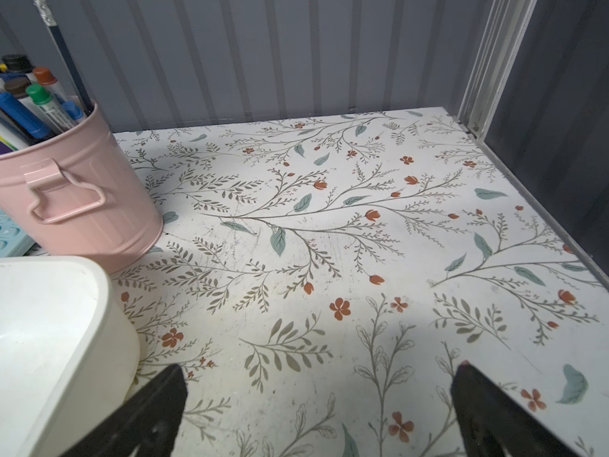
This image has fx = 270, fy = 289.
Question: how far apart point (487, 7) and the cup at (70, 185)
[A] 103.6cm [B] 49.5cm [C] 216.6cm [D] 23.7cm
Answer: [B] 49.5cm

Question: Not the pixel distance, the real one: how far is point (170, 5) from point (427, 200)?
[A] 68.9cm [B] 38.4cm [C] 221.3cm [D] 123.5cm
Answer: [B] 38.4cm

Question: In this picture, how far from the camera is the cup at (70, 185)?
[A] 9.4cm [B] 20.4cm
Answer: [B] 20.4cm

